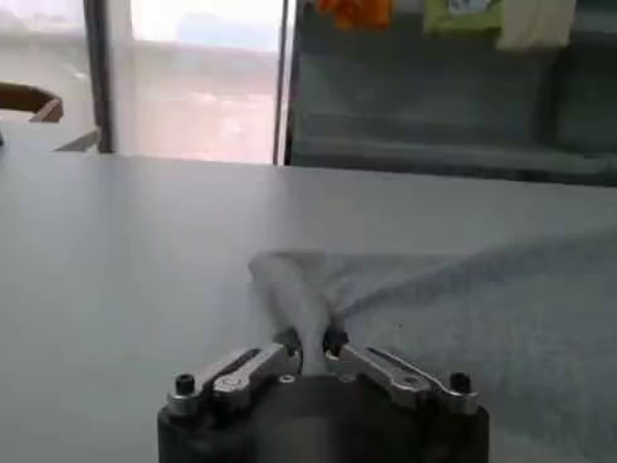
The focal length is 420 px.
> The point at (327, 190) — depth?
49 centimeters
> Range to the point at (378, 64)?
139 centimeters
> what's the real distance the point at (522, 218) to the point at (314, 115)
97 centimeters
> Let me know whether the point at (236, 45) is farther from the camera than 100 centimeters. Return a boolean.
true
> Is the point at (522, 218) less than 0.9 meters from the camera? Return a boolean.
true
